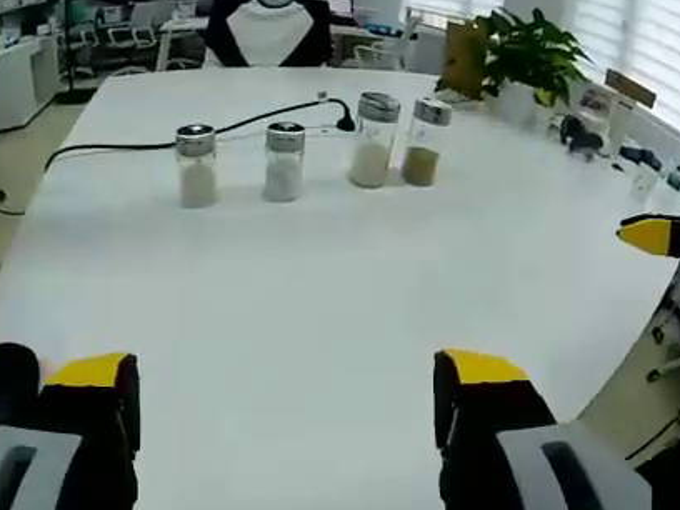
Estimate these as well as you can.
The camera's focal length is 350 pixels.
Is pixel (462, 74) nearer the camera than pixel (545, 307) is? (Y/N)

N.

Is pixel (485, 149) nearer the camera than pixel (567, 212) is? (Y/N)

N.

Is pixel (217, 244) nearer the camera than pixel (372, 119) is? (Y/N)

Y.

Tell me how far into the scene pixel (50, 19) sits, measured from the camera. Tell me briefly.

Roughly 2666 millimeters.

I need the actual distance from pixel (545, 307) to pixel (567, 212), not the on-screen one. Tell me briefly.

approx 288 millimeters

